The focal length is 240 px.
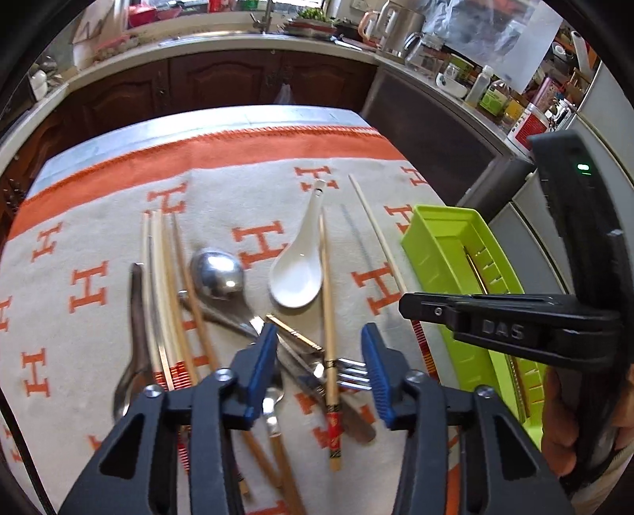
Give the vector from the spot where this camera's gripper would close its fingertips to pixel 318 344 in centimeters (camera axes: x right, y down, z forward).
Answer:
(0.2, 2.1, 4.3)

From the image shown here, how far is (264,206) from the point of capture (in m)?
0.23

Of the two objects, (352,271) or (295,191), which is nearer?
(352,271)

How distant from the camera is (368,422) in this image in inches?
5.89

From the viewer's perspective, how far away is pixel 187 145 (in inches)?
10.28

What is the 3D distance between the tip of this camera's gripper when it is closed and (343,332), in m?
0.06

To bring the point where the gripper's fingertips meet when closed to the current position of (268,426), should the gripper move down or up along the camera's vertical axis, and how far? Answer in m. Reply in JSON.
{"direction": "down", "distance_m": 0.069}

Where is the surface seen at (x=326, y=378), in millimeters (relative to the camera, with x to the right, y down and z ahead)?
(7, 72, 150)

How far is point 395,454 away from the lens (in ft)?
0.45

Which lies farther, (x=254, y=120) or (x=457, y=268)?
(x=254, y=120)

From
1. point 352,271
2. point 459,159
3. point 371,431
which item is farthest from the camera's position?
point 459,159

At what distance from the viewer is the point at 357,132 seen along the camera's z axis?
1.226 ft

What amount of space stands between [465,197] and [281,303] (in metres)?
0.63

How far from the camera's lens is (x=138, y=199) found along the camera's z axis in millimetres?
202

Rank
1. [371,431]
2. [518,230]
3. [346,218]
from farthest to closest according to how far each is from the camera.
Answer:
[518,230] → [346,218] → [371,431]

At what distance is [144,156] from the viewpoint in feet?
0.78

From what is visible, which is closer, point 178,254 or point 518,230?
point 178,254

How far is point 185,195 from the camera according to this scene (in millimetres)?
218

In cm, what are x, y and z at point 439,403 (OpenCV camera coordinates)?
(3.9, 4.2, 6.1)

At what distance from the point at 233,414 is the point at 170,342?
0.373 feet

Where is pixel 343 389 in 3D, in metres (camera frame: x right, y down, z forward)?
(0.020, 0.087, 0.160)

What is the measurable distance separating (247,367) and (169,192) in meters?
0.22

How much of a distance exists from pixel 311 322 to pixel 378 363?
9.9 cm

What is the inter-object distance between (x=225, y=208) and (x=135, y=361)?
0.522 feet

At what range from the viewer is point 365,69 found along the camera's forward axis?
2.258 ft

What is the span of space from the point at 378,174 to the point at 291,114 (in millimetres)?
203

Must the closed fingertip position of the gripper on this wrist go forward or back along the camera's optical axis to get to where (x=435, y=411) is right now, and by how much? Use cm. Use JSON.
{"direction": "back", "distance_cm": 7.2}
